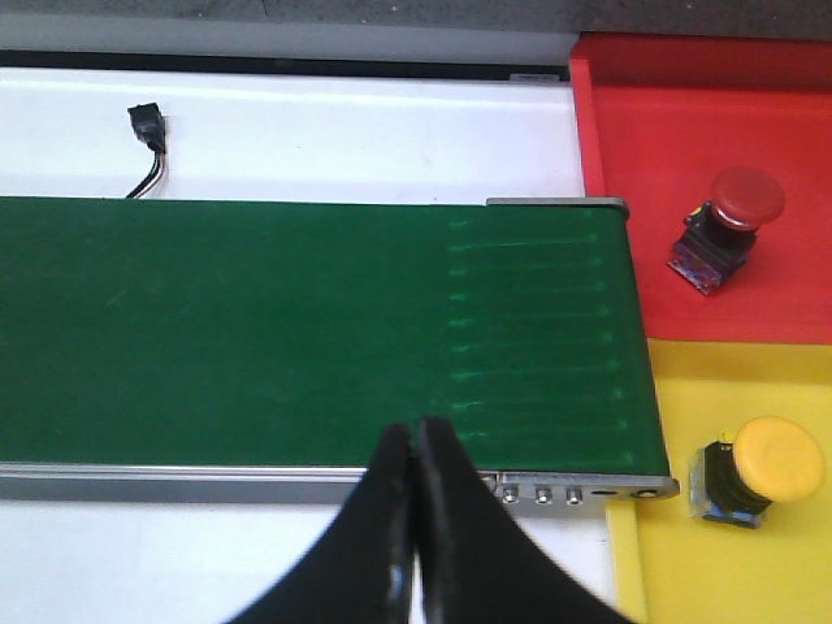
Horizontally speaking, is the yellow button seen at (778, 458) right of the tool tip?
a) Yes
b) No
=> a) Yes
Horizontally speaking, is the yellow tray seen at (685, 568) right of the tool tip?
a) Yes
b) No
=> a) Yes
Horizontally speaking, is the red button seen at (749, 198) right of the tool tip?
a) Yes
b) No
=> a) Yes
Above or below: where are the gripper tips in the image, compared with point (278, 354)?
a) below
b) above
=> a) below
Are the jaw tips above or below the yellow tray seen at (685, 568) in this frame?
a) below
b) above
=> b) above
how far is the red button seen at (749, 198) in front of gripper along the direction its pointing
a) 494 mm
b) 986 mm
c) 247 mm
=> c) 247 mm
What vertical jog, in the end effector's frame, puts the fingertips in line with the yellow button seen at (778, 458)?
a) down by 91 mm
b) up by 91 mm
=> a) down by 91 mm
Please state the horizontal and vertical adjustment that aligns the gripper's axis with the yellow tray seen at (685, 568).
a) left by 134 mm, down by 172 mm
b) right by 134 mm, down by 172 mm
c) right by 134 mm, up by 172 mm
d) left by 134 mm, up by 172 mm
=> b) right by 134 mm, down by 172 mm
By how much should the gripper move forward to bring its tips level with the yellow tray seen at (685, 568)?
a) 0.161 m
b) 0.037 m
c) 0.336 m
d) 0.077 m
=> a) 0.161 m
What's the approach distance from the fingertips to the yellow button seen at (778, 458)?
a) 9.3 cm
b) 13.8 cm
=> b) 13.8 cm
